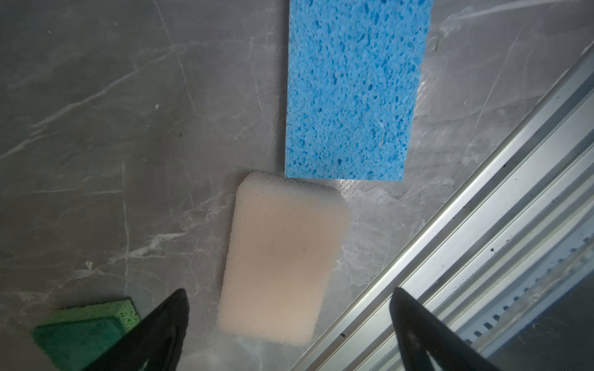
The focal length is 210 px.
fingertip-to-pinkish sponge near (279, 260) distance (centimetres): 4.0
